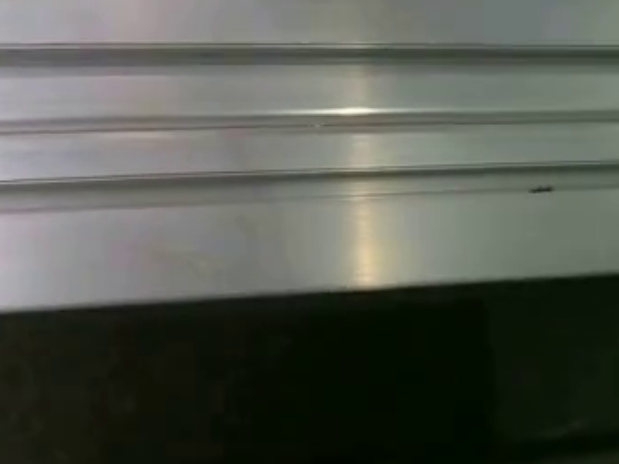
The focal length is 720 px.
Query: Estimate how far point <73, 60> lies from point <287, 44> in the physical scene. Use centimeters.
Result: about 6.5 centimeters
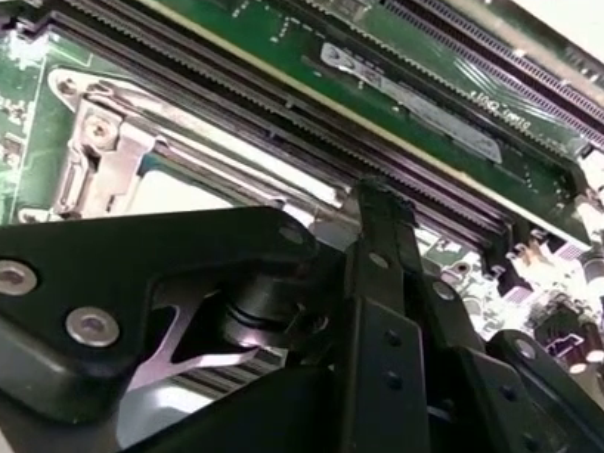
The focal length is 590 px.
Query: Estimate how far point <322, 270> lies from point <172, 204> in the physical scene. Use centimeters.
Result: about 7.3 centimeters
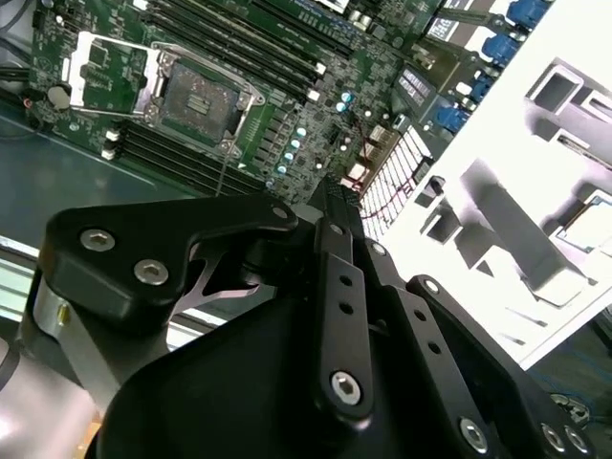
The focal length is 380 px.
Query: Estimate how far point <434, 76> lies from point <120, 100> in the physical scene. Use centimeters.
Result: about 26.7 centimeters
